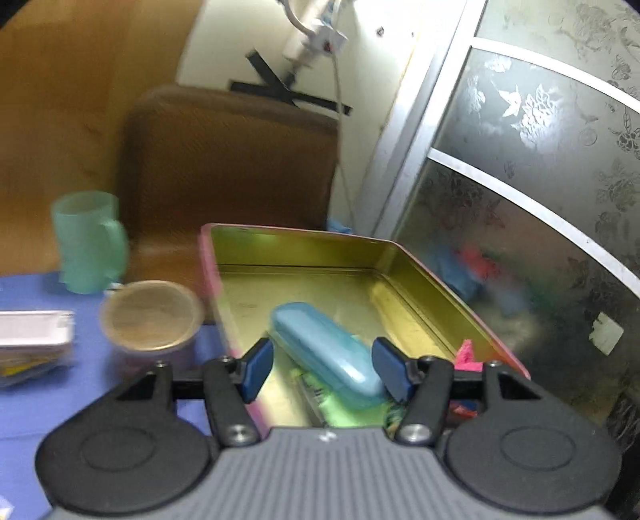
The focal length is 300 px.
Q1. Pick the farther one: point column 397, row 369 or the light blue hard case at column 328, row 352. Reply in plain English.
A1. the light blue hard case at column 328, row 352

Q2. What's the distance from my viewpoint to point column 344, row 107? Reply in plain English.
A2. Somewhere near 44.9cm.

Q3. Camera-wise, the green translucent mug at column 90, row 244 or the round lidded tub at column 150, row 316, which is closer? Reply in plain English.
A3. Going with the round lidded tub.

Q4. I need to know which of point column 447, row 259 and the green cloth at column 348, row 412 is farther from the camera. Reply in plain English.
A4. That's point column 447, row 259.

